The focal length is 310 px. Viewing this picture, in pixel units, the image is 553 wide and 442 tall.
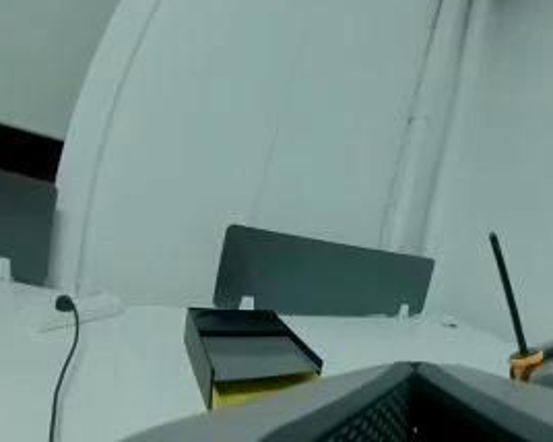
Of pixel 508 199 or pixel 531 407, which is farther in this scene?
pixel 508 199

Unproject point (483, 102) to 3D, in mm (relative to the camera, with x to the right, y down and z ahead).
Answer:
(918, -572, 1158)

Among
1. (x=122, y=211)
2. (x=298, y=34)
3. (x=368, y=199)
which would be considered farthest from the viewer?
(x=368, y=199)

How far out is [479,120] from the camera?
1164 mm

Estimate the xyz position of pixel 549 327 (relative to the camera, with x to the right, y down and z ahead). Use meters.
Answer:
(0.914, 0.407, 0.773)

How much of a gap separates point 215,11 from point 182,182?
0.525 m

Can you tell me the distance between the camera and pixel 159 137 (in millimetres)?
915

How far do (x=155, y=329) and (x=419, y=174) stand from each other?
1.080 meters

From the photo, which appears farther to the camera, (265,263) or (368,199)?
(368,199)

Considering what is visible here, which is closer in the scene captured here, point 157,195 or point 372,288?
point 157,195

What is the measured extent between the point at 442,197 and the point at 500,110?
1.623 feet

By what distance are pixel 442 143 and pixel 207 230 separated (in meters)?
1.023

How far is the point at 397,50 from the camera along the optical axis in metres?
1.119

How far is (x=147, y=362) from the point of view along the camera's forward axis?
598 millimetres

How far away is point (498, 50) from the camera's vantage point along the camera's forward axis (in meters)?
1.123

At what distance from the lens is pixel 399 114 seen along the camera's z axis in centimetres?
115.5

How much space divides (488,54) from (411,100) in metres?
0.554

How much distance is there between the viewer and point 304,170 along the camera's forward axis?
41.73 inches

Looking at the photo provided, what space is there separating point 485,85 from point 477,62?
0.135m

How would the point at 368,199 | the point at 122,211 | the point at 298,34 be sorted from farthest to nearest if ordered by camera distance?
the point at 368,199, the point at 298,34, the point at 122,211

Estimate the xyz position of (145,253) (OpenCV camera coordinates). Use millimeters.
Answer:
(-374, 89, 938)

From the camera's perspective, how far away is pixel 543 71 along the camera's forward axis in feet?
2.963

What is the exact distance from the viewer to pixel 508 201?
99.2cm
